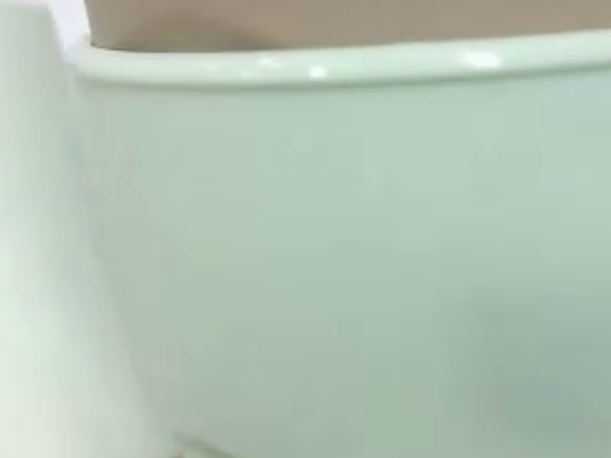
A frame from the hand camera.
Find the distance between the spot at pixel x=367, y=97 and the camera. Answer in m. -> 0.05 m
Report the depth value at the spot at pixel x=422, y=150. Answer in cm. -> 5 cm
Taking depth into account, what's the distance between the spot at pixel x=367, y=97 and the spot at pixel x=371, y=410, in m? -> 0.03 m
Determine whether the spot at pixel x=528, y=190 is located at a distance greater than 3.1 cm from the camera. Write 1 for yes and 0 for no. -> 1
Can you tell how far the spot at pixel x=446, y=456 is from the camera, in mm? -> 66 mm
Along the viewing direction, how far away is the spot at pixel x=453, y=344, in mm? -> 60 mm
